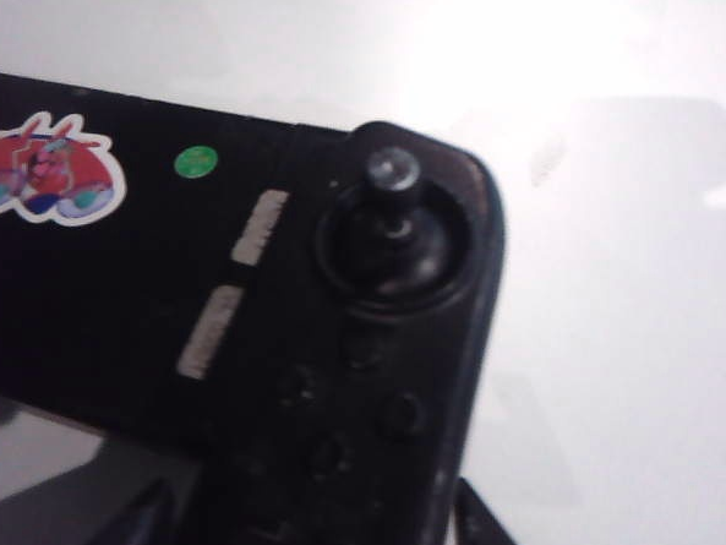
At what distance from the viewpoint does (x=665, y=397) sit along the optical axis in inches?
4.82

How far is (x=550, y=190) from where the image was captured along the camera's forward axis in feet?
0.49

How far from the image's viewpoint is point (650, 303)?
13.3 cm

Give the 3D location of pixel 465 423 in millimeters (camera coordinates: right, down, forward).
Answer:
(16, 24, 88)

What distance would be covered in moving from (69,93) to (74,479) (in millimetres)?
98

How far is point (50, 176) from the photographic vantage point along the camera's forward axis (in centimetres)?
13.5

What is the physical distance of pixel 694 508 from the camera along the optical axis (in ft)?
0.37

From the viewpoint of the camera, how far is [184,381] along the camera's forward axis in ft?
0.34

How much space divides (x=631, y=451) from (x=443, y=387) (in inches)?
2.21

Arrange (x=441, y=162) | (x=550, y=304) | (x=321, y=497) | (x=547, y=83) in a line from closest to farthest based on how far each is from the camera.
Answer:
(x=321, y=497)
(x=441, y=162)
(x=550, y=304)
(x=547, y=83)

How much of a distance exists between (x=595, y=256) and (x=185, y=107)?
4.36 inches

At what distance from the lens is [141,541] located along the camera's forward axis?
3.24 inches

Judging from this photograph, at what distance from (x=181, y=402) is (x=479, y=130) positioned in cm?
11.2

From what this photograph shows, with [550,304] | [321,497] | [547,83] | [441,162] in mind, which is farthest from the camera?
[547,83]

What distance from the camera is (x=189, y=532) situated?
8.4cm

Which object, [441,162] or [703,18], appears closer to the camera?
[441,162]

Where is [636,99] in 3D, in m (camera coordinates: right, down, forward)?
(0.079, -0.050, 0.163)

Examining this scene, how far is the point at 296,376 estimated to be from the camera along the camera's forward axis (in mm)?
94

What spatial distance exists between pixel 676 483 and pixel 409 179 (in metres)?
0.08

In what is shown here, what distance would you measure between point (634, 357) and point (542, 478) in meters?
0.04

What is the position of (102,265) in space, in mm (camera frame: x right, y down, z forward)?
(-56, -2, 121)

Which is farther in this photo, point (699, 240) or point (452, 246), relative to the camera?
point (699, 240)

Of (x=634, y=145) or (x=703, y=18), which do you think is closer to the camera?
(x=634, y=145)
